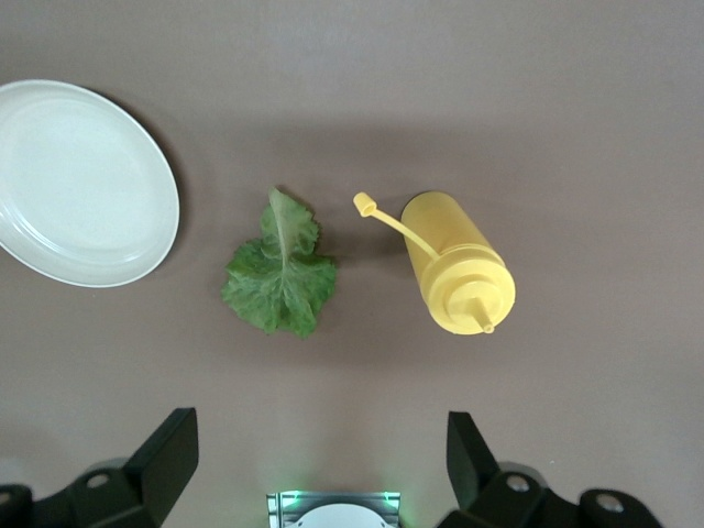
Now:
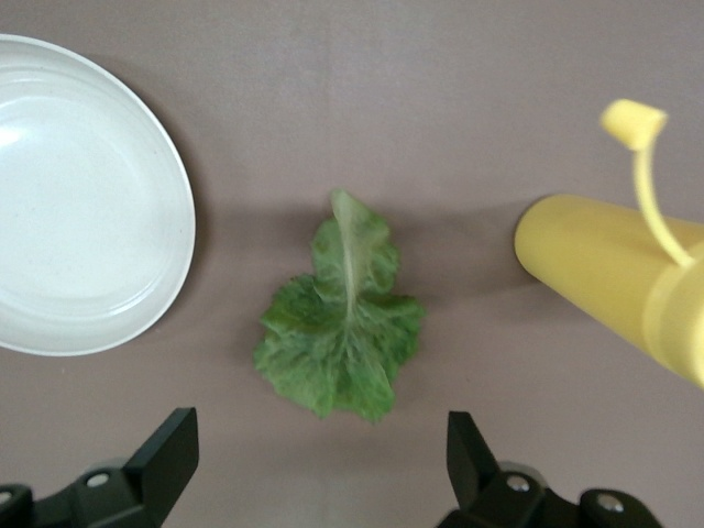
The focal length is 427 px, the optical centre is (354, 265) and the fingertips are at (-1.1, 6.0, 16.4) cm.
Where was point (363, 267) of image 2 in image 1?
[292, 238]
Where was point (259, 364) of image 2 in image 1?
[225, 298]
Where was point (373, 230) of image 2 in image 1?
[297, 214]
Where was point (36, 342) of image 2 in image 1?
[76, 277]
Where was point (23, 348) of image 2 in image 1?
[68, 281]
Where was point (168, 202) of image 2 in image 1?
[160, 189]
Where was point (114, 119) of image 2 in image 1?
[121, 131]
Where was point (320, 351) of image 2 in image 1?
[265, 291]
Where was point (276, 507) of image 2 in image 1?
[241, 391]
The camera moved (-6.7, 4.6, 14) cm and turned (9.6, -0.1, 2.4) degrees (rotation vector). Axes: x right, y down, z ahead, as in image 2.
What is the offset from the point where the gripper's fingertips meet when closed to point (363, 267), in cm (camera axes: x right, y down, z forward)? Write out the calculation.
In image 1: (292, 238)
Lens distortion: small
With the camera's turn undone = (292, 238) rotated by (-9.6, 0.1, -2.4) degrees = (293, 312)
Disparity in x = 293 - 363 = -70 px
Pixels from centre = 293 - 354 = -61 px
Depth = (focal length · move right - pixels from centre · move ahead) / disparity = (427 · (-6.7) - (-61) · 14) / (-70) = (-2860.9 - (-854)) / (-70) = -2006.9 / (-70) = 28.7 cm
Right of the camera = (x - centre x) · depth / focal length = (363 - 354) · 28.7 / 427 = 0.6 cm
Down from the camera = (y - centre y) · depth / focal length = (267 - 265) · 28.7 / 427 = 0.1 cm
From the fingertips = (right, down, depth) - fingertips = (0.6, 0.1, 28.7) - (-1.1, 6.0, 16.4) = (1.7, -5.9, 12.3) cm
If I closed now, would that point be between the fingertips? no
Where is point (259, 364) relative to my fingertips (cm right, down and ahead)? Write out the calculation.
In image 1: (225, 298)
Lens distortion: small
With the camera's turn undone = (225, 298) rotated by (-9.6, 0.1, -2.4) degrees = (225, 377)
Disparity in x = 225 - 259 = -34 px
Pixels from centre = 225 - 354 = -129 px
Depth = (focal length · move right - pixels from centre · move ahead) / disparity = (427 · (-6.7) - (-129) · 14) / (-34) = (-2860.9 - (-1806)) / (-34) = -1054.9 / (-34) = 31.0 cm
Right of the camera = (x - centre x) · depth / focal length = (259 - 354) · 31.0 / 427 = -6.9 cm
Down from the camera = (y - centre y) · depth / focal length = (364 - 265) · 31.0 / 427 = 7.2 cm
From the fingertips = (right, down, depth) - fingertips = (-6.9, 7.2, 31.0) - (-1.1, 6.0, 16.4) = (-5.8, 1.2, 14.6) cm
If I closed now, would that point be between the fingertips? no
